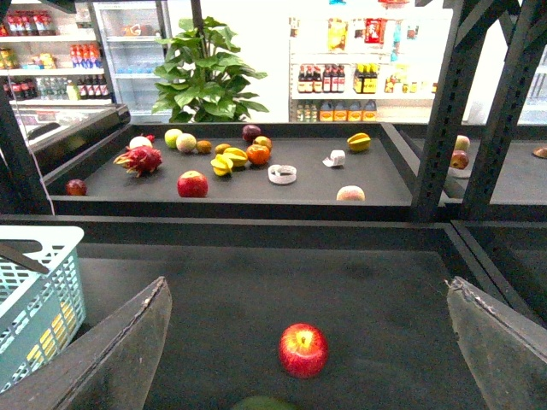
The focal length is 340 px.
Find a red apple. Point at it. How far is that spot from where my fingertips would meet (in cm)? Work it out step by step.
Where the fingertips would meet: at (300, 285), depth ≈ 10.0 cm
Red apple: at (302, 350), depth ≈ 52.6 cm
Ahead = object depth − fingertip depth = 52.6 − 10.0 = 42.6 cm
Right of the fingertips ≈ 3.7 cm
Down from the fingertips ≈ 19.7 cm
Total distance = √(ahead² + right² + down²) = √(42.6² + 3.7² + 19.7²) = 47.1 cm
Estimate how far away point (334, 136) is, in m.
1.51
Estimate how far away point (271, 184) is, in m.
1.14
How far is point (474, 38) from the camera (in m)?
0.58
